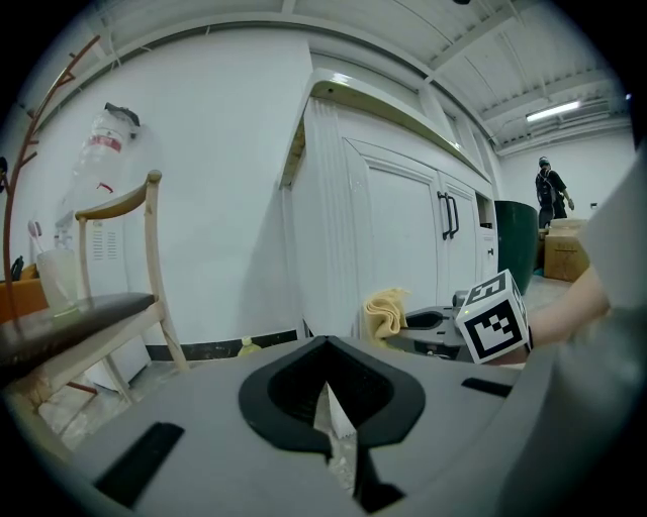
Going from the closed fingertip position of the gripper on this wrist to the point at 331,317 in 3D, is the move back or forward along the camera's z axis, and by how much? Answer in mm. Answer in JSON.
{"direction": "forward", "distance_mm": 119}

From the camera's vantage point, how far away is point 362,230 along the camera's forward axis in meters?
0.239

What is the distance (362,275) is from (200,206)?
0.719 meters

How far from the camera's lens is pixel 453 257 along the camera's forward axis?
351 millimetres

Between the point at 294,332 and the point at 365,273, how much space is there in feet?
1.952

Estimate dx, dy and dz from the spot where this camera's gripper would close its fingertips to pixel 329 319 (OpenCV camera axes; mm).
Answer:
(1, 43, 123)

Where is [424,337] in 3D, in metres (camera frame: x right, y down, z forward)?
(0.134, 0.105, 0.169)

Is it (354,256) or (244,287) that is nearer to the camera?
(354,256)

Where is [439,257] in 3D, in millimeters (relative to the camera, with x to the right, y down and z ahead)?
(284, -3, 323)

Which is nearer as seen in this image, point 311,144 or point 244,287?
point 311,144

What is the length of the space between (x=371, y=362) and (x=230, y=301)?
69.7cm

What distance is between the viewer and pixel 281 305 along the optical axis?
670 mm

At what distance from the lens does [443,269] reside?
0.332 metres

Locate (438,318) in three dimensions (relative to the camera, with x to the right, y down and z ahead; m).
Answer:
(0.177, 0.092, 0.195)

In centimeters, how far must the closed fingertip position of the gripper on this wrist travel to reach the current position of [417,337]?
14.6

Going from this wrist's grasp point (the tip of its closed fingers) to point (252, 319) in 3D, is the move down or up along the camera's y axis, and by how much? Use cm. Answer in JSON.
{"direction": "down", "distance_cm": 22.1}

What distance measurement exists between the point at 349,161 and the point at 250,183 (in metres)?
0.564

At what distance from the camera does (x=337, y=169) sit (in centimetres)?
21.9

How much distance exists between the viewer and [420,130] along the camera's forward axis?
0.283 m

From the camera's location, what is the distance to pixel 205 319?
562 mm

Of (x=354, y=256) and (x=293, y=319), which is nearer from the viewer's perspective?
(x=354, y=256)

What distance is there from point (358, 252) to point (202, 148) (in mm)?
868

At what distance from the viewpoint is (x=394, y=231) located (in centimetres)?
26.9

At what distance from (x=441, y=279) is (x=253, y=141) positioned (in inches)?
36.90

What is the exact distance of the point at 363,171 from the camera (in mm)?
237
